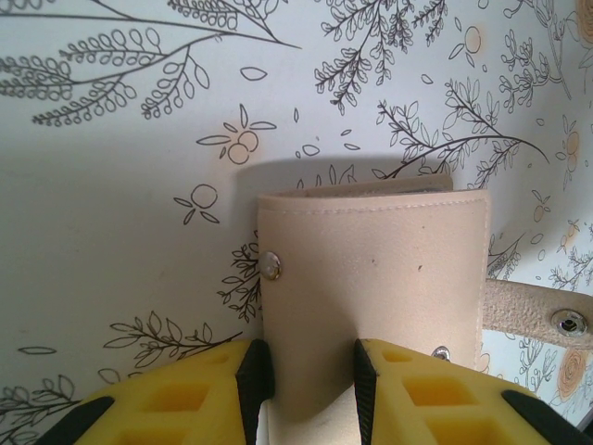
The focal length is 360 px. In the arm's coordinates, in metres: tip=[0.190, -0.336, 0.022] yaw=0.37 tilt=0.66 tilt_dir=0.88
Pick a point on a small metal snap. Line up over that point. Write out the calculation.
Small metal snap: at (270, 265)
Where the gripper would land: (306, 355)
Gap right in the image ≈ -0.010 m
Gap up in the image ≈ 0.025 m
Image right, in the arm's axes = (cos(yaw), sin(yaw)) = (cos(0.37), sin(0.37)) = (0.932, 0.362)
Image up, in the arm's axes = (-sin(yaw), cos(yaw)) = (-0.362, 0.932)
Move = gap right * image right + gap up * image up = -0.010 * (0.932, 0.362) + 0.025 * (-0.362, 0.932) = (-0.018, 0.020) m
New position = tip + move = (0.190, -0.336) + (-0.018, 0.020) = (0.172, -0.316) m
Distance to move = sqrt((-0.018)^2 + 0.020^2) = 0.027 m
Lined up to begin with (within 0.02 m)? 0.027 >= 0.02, so no
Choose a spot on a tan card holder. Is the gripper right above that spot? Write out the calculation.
Tan card holder: at (371, 270)
Where the gripper would land: (306, 355)
Gap right in the image ≈ 0.013 m
Gap up in the image ≈ 0.023 m
Image right, in the arm's axes = (cos(yaw), sin(yaw)) = (cos(0.37), sin(0.37)) = (0.932, 0.362)
Image up, in the arm's axes = (-sin(yaw), cos(yaw)) = (-0.362, 0.932)
Move = gap right * image right + gap up * image up = 0.013 * (0.932, 0.362) + 0.023 * (-0.362, 0.932) = (0.004, 0.026) m
New position = tip + move = (0.190, -0.336) + (0.004, 0.026) = (0.194, -0.310) m
Distance to move = sqrt(0.004^2 + 0.026^2) = 0.026 m
Lined up (within 0.02 m)? 0.026 >= 0.02, so no
